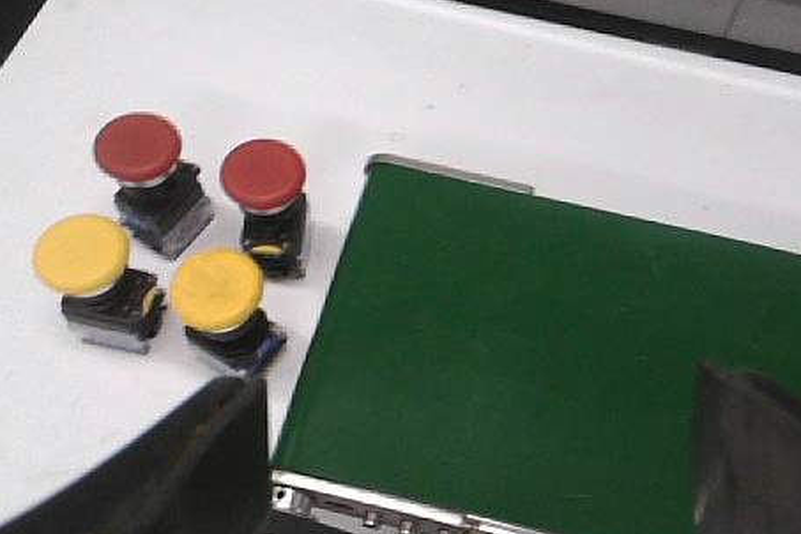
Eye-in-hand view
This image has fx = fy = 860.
Q: How wide does the hand have to open to take the red button seen at (135, 144)? Report lengths in millimetres. Just the number.
A: 37
Q: Would the yellow button seen at (80, 257) make it through a 70 mm-wide passage? Answer yes or no.
A: yes
Q: How far is the yellow button seen at (80, 257) from me, looking through this camera? Report lengths in millimetres. Just the number.
A: 362
